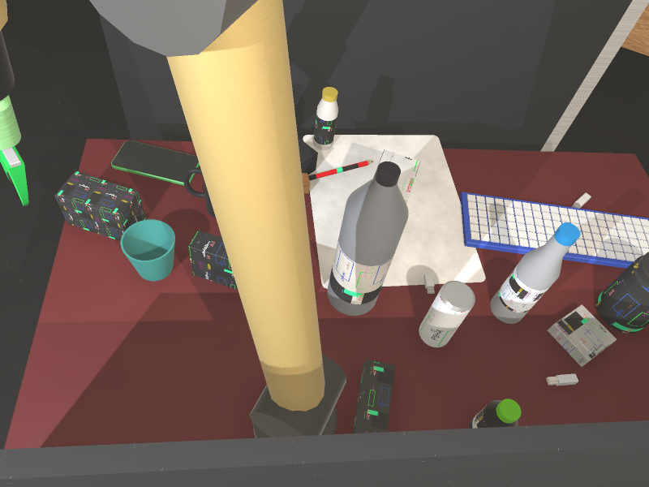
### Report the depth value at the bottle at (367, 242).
Looking through the camera, the bottle at (367, 242) is about 71.9 centimetres away.

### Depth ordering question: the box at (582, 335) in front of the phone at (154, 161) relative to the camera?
Yep

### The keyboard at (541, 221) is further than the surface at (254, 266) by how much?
The depth of the keyboard at (541, 221) exceeds that of the surface at (254, 266) by 62.6 centimetres.

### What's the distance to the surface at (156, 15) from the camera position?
Looking through the camera, the surface at (156, 15) is about 24.4 centimetres away.

